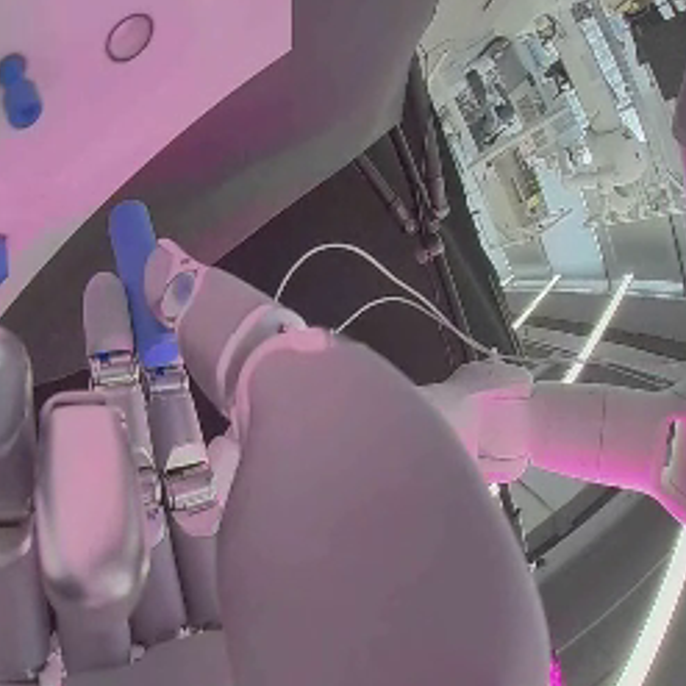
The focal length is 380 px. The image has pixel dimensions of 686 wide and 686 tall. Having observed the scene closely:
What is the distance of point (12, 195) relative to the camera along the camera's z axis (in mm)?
132

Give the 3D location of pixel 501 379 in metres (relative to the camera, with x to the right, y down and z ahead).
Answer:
(0.187, 0.030, 0.429)

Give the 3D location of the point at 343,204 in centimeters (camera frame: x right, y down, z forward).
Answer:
(0.5, -20.7, 69.2)

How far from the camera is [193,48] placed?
0.522 feet

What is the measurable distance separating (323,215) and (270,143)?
13.21 inches

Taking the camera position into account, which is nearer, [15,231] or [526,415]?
[15,231]

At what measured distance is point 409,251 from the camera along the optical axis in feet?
2.39

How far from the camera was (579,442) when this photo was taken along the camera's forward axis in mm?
384

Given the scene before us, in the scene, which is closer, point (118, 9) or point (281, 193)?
point (118, 9)

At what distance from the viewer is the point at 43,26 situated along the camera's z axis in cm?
8.4

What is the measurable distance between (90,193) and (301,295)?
0.49m

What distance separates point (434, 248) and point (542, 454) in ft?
1.25

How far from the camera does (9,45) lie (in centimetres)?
7.8

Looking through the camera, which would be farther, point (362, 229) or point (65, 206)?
point (362, 229)

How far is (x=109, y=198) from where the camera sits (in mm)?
219

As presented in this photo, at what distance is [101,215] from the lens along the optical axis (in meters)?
0.23

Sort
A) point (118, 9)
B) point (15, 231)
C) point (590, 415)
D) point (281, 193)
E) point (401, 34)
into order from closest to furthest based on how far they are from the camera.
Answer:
point (118, 9) < point (15, 231) < point (401, 34) < point (590, 415) < point (281, 193)

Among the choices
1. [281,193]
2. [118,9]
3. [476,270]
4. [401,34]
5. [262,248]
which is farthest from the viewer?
[476,270]

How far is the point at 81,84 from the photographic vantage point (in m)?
0.12

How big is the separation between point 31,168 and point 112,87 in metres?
0.05

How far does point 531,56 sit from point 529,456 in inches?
140.21

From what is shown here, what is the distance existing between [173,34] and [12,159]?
0.09m

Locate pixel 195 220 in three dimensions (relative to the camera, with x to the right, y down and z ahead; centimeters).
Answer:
(-16.0, -11.4, 39.2)
